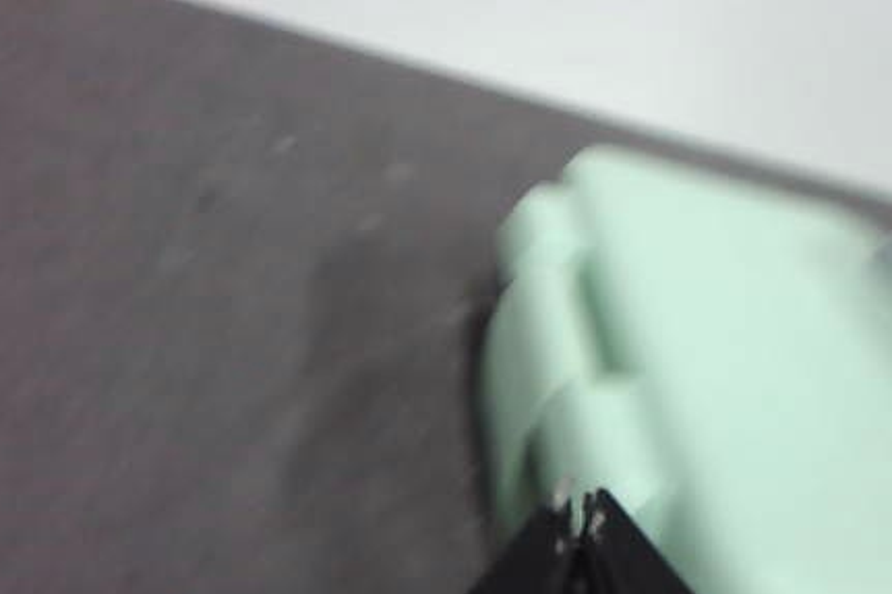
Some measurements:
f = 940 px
**Hey, is the griddle cover seen at (810, 419) within 10 cm of your fingertips right now?**
no

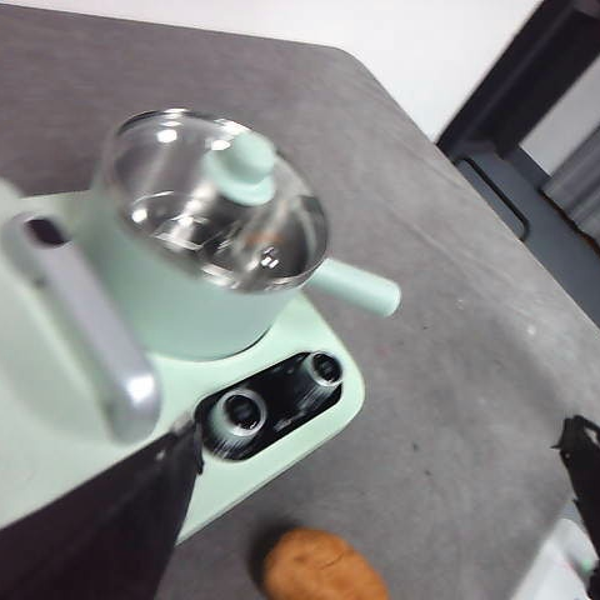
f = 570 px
**Hey, is the potato seen at (321, 568) within 18 cm of your fingertips right now?**
no

